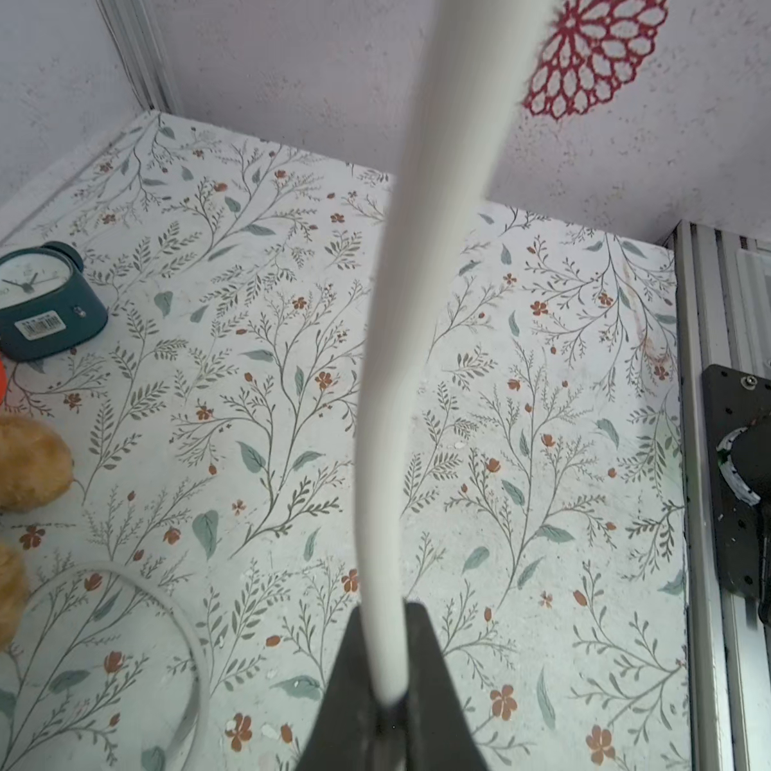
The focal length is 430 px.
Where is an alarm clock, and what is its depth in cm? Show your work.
Pixel: (33, 306)
Edge pixels: (8, 253), (56, 352)
Apparent span = sqrt((56 - 8)**2 + (352 - 253)**2) = 110 px
Physical span ~ 9.4 cm
Distance = focal length * physical span / apparent span = 430 * 9.4 / 110 = 36.7 cm
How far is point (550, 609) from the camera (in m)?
0.312
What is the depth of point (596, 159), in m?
0.522
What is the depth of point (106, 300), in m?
0.428
